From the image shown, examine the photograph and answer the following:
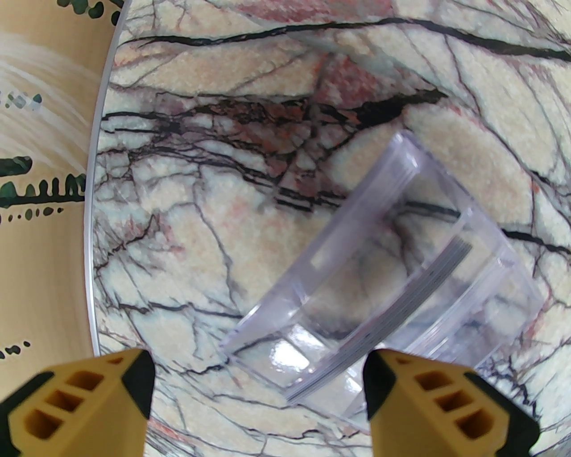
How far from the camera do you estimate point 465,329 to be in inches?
5.00

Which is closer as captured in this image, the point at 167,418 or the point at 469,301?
the point at 469,301

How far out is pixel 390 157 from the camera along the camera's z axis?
13.2 centimetres

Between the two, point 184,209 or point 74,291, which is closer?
point 184,209

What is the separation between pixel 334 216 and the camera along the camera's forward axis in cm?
14.7

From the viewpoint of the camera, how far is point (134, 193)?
19.4 cm

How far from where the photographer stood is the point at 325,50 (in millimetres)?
134

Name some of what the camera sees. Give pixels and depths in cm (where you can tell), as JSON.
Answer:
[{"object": "painted side wall", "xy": [39, 178], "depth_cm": 22.4}, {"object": "small clear plastic box", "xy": [357, 250]}]

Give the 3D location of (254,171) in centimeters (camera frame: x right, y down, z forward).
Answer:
(-0.2, -2.6, 15.9)

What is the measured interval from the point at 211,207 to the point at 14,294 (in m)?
0.234

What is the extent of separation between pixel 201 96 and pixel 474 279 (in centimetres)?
18.6

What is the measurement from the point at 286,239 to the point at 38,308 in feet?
0.916

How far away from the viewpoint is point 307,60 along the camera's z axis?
139 mm

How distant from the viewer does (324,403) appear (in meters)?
0.166

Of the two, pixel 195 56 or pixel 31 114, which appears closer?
pixel 195 56

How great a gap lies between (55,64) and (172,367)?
0.292 m

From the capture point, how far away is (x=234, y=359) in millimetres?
185

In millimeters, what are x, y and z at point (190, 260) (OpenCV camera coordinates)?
(-44, 26, 184)
